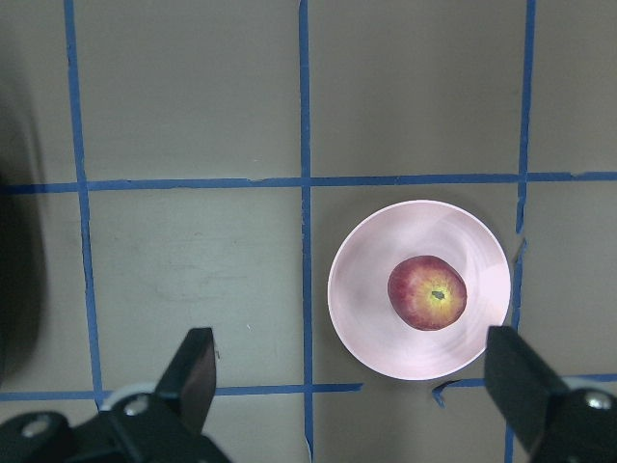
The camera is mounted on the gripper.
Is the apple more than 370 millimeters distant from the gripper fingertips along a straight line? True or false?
False.

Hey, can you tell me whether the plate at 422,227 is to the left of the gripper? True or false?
False.

